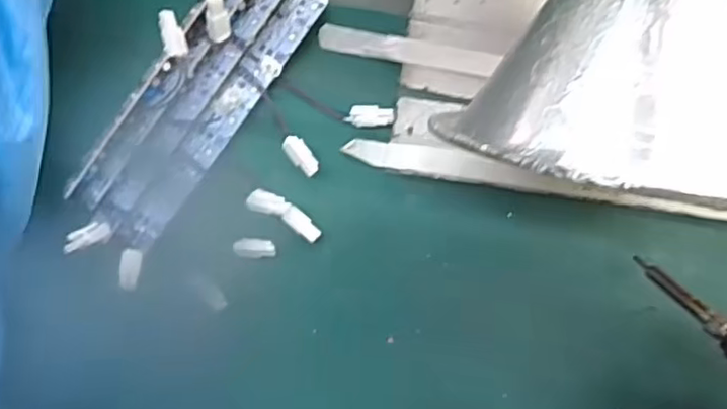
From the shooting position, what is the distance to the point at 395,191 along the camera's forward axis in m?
0.398

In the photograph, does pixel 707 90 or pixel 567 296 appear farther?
pixel 567 296

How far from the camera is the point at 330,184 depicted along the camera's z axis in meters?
0.397

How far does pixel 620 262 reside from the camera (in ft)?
1.270

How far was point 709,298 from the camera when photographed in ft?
1.253

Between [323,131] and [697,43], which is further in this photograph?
[323,131]

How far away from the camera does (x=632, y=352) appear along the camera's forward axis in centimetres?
39.8

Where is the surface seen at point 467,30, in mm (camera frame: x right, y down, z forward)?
(65, -110, 396)

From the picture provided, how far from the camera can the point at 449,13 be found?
1.316ft

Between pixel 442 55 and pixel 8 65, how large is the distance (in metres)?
0.242

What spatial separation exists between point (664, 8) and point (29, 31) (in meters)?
0.284

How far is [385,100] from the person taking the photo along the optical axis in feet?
1.304

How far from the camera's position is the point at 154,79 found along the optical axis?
38.6 centimetres

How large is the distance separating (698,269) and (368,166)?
0.212 metres

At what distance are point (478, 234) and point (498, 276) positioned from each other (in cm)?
3.1

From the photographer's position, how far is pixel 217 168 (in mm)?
389

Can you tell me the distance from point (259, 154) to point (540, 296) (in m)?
0.199

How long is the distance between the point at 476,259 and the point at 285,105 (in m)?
0.156

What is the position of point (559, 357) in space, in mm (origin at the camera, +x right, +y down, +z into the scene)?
(126, 98, 403)

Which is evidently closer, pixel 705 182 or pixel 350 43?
pixel 705 182

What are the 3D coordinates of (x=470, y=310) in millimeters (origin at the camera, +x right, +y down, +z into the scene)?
(70, 69, 410)
